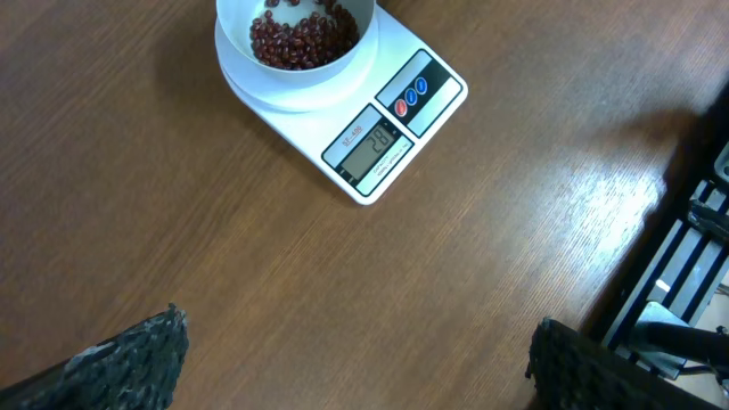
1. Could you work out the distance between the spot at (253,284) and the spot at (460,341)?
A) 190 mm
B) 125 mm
A
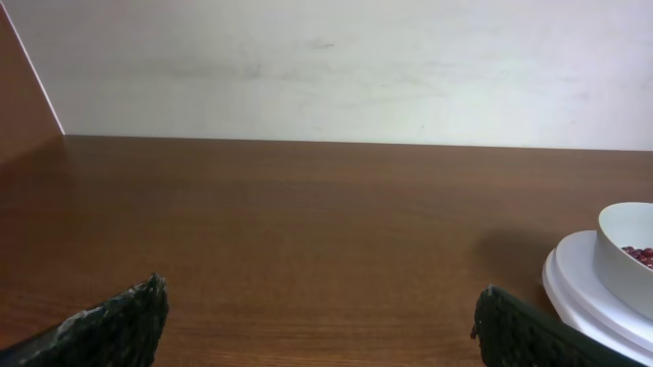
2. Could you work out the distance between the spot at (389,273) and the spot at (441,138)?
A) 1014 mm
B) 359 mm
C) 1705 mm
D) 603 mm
B
